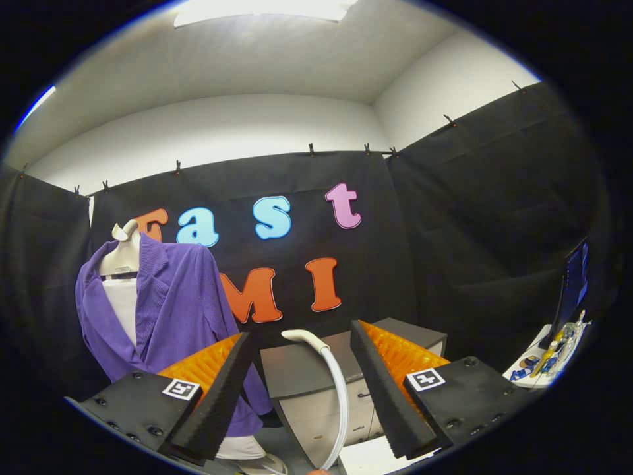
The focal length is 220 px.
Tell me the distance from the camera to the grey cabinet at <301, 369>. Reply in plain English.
Maybe 0.502 m.

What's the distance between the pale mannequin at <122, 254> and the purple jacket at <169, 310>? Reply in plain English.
Approximately 0.214 m.

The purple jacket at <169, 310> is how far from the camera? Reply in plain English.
0.358 m from the camera.

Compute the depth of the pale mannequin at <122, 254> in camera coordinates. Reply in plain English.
Estimated at 0.370 m.

